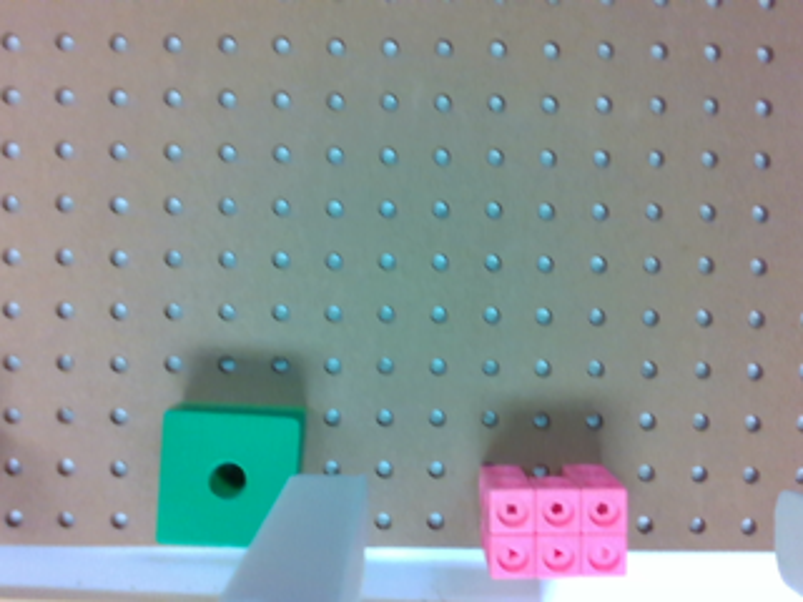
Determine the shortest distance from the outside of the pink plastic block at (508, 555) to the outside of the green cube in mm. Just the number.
87
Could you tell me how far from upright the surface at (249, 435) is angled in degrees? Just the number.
89
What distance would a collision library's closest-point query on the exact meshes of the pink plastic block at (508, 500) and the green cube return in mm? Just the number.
80
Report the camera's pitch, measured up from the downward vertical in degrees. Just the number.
3
